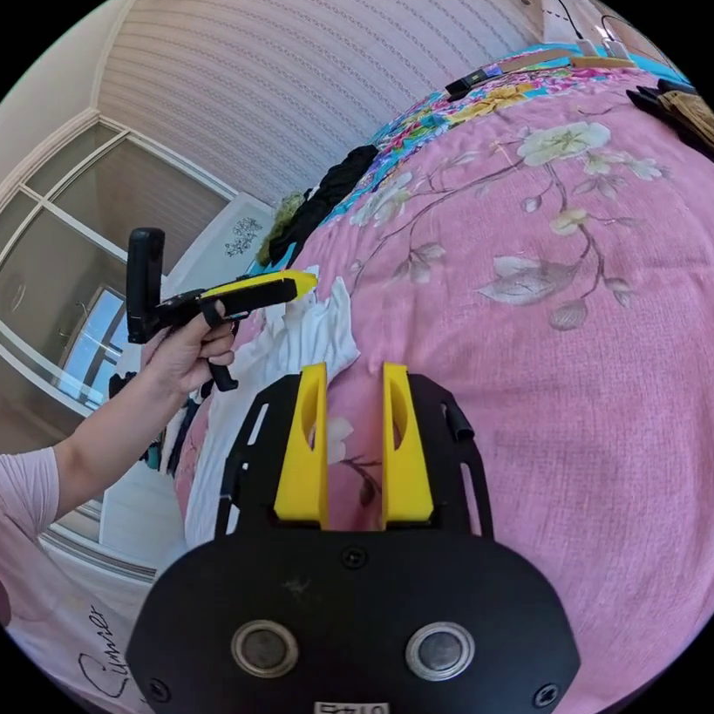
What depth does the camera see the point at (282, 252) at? It's roughly 85.8 cm from the lens.
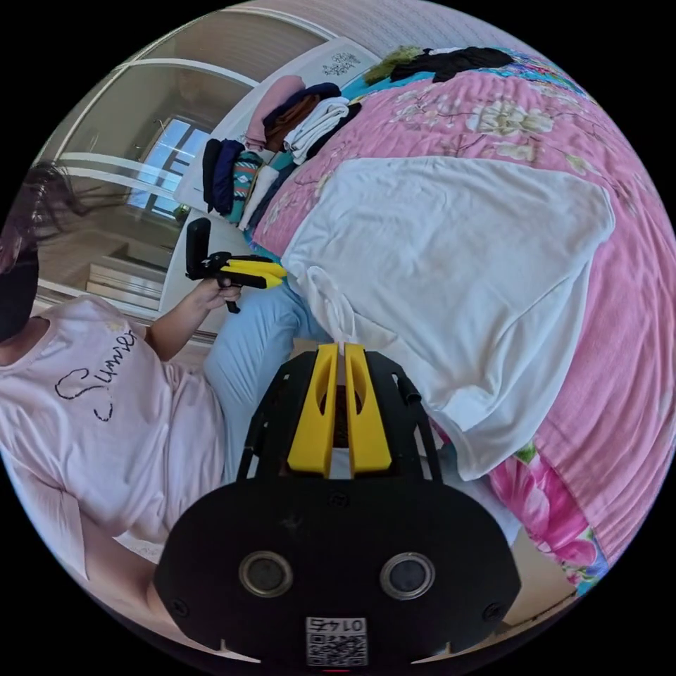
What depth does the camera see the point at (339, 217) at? It's roughly 29.9 cm from the lens.
